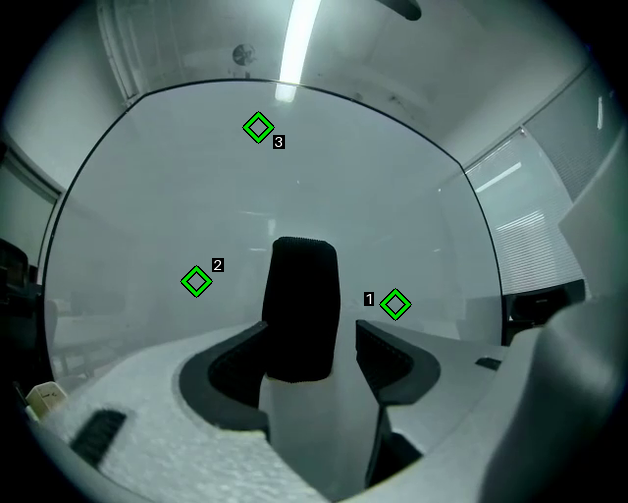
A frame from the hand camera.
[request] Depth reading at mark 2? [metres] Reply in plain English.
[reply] 0.106m or so.
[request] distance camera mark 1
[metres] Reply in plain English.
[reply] Estimated at 0.152m.
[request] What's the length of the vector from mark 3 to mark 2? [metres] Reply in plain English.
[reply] It comes to 0.217m.
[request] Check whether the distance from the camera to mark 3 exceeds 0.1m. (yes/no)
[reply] yes
